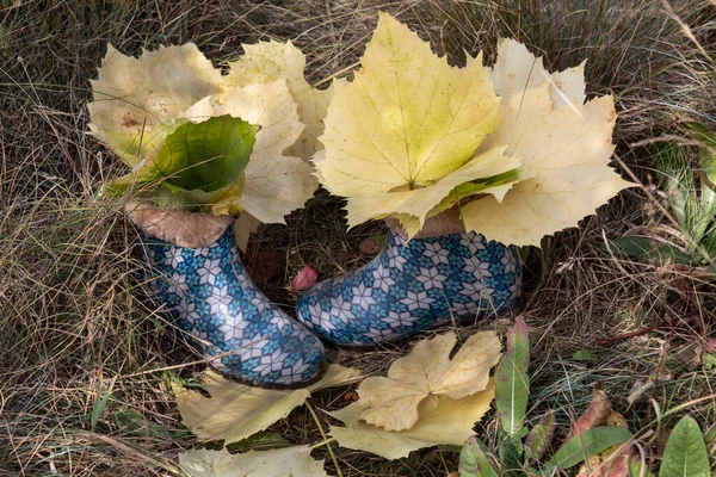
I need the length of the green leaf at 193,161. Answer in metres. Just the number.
0.18

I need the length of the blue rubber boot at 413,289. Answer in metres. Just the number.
0.26

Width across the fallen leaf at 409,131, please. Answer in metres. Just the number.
0.20

